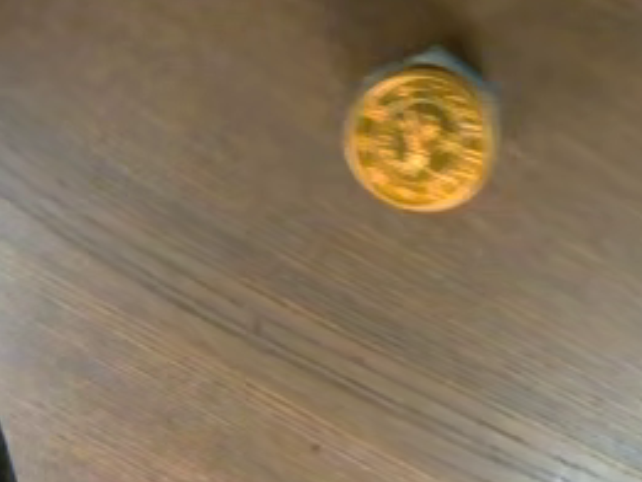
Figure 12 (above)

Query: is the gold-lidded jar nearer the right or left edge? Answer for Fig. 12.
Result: right
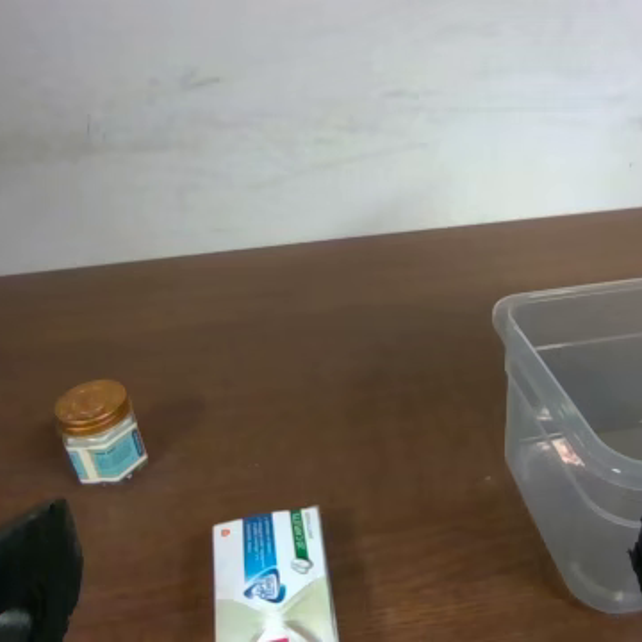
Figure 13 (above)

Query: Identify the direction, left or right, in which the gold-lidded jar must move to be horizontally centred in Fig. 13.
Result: right
